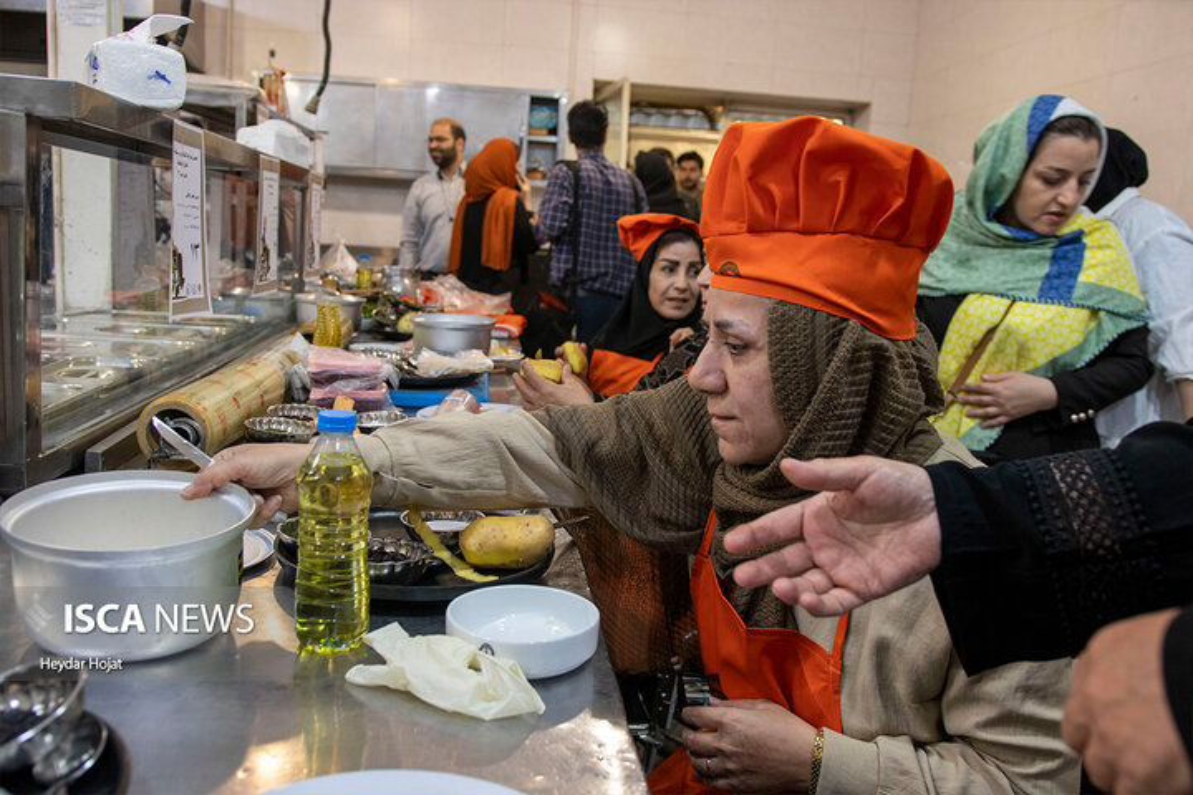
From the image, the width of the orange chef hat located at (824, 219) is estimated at 25.2 cm.
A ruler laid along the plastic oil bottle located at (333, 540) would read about 22.8 cm.
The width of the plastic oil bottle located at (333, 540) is 6.4 cm.
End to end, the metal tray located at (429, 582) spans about 27.1 cm.
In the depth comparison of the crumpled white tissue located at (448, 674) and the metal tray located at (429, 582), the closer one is the crumpled white tissue.
